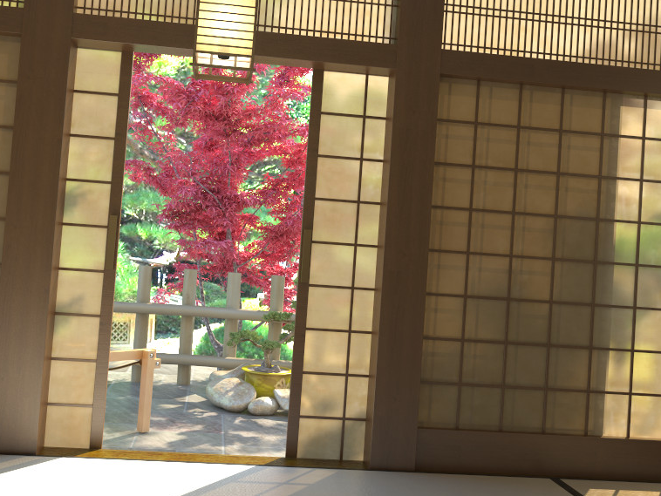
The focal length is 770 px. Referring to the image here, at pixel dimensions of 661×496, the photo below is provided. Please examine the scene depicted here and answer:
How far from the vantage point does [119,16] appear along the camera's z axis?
13.7 ft

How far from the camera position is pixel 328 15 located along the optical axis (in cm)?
435

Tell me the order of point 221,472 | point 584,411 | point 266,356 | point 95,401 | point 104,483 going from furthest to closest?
1. point 266,356
2. point 584,411
3. point 95,401
4. point 221,472
5. point 104,483

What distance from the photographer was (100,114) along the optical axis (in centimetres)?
428

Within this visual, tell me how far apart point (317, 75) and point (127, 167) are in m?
4.08

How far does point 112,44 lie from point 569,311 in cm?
301

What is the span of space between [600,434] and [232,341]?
297cm

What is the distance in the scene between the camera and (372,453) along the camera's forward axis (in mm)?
4318

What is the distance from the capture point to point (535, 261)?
14.9 ft

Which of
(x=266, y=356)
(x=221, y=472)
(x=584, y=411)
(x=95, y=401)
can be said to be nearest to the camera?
(x=221, y=472)

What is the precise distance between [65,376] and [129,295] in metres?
6.04

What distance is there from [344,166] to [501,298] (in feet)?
3.87

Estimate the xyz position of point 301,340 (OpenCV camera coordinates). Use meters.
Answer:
(-0.17, 0.53, 4.45)

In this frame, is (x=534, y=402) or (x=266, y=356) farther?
(x=266, y=356)

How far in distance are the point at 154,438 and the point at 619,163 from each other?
3332 millimetres

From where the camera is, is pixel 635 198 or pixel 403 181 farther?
pixel 635 198

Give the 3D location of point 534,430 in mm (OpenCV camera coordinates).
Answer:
(1165, 1043, 4548)

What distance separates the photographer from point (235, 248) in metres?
8.54

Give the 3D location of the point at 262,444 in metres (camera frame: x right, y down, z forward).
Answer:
(-0.45, 1.27, 5.07)

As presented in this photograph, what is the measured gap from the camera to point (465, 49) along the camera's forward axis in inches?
176

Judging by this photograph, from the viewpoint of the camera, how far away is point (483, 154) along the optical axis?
449cm

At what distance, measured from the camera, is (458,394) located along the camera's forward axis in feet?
14.7
